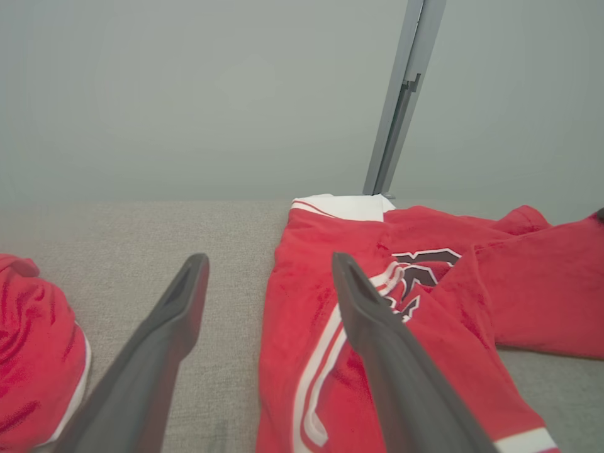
Query: Is the surface at (262,57) nearer than 40 in to the camera or not? (yes/no)
Result: yes
Query: What distance separates the surface at (61,408) from the surface at (32,349)?
Result: 1.9 in
Query: depth from camera for the surface at (61,408)
Result: 5.4 in
Query: How far away does the surface at (32,349) sit from the point where this was shot?
Result: 6.3 in
Query: Say how far the surface at (201,156) is from the surface at (534,115).
Result: 29.6 in
Query: If you measured from the camera, would the surface at (19,185) or the surface at (534,115) be closer?
Result: the surface at (19,185)
